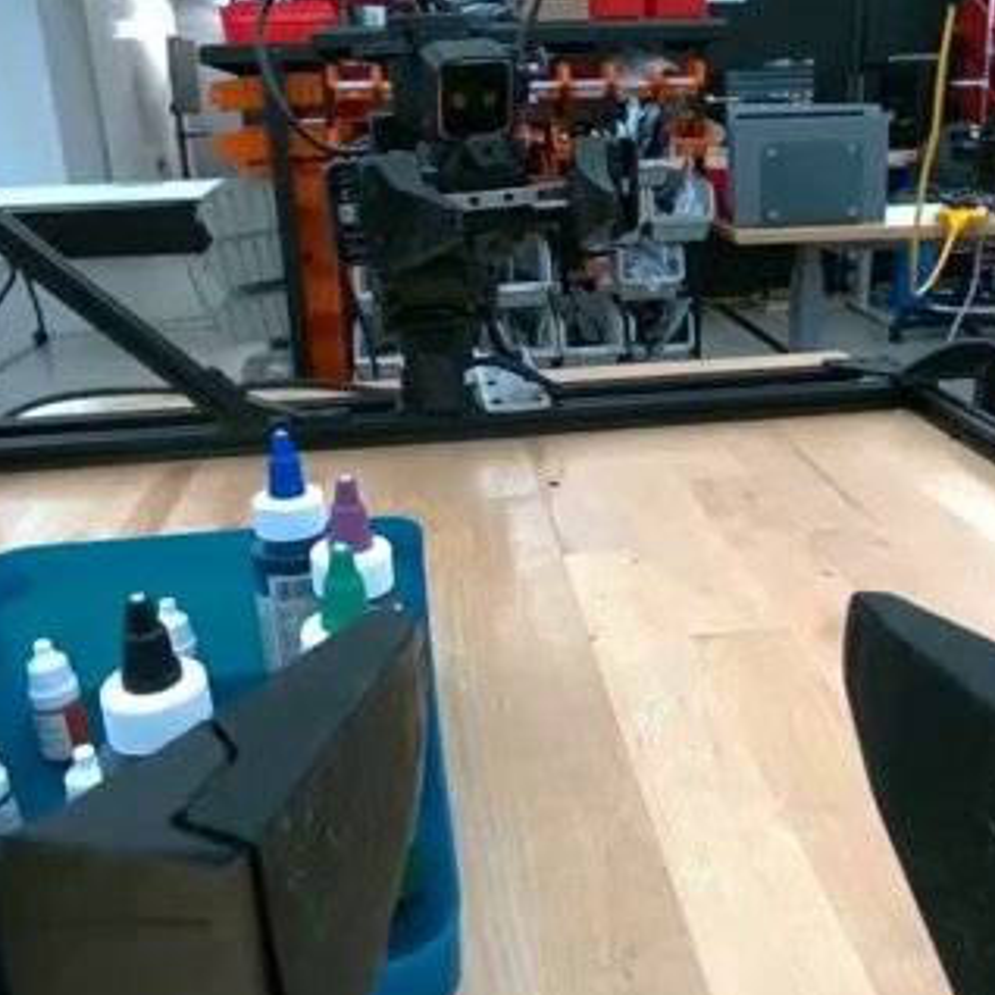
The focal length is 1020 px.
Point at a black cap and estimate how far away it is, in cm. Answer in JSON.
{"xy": [151, 671], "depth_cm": 26.2}
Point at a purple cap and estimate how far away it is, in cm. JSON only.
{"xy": [345, 511], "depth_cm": 33.6}
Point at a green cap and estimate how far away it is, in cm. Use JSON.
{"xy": [345, 589], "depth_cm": 29.3}
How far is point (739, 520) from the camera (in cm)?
59.9
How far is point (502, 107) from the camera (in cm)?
58.0
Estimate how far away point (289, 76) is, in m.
2.52
